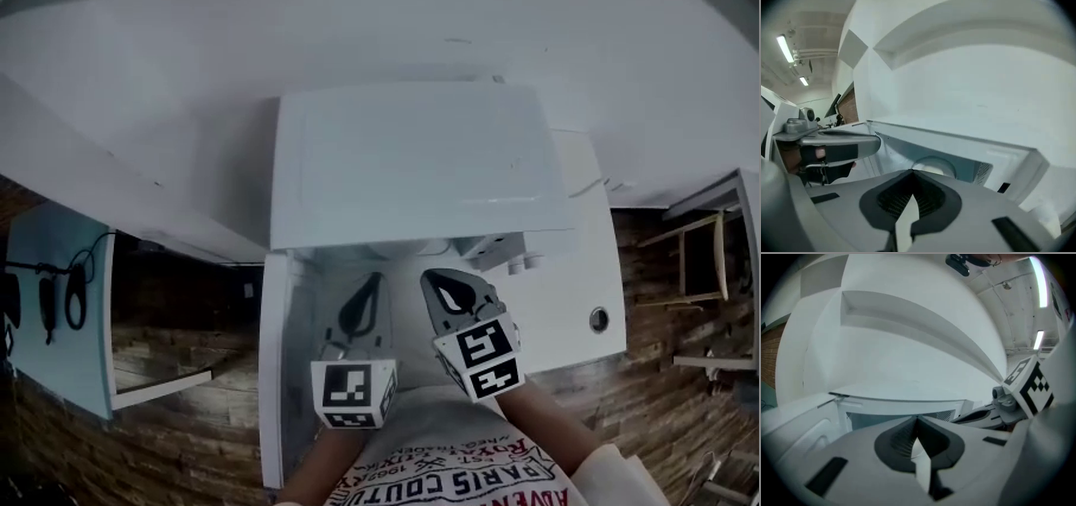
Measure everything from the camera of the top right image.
**Question:** Need depth of the spot at pixel (899, 144) from the camera. Reply in plain English.
**Answer:** Maybe 0.344 metres.

**Question:** Where along the depth axis is the spot at pixel (915, 134), counting from the camera? Reply in plain English.
**Answer:** It's roughly 0.140 metres from the lens.

**Question:** Check if the spot at pixel (982, 76) is closer to camera than the spot at pixel (897, 64). Reply YES or NO.
**Answer:** YES

**Question:** What's the range from the camera to the spot at pixel (943, 74)? Reply in plain English.
**Answer:** Depth: 0.388 metres.

**Question:** Find the depth of the spot at pixel (854, 153). Reply in plain English.
**Answer:** About 0.087 metres from the camera.

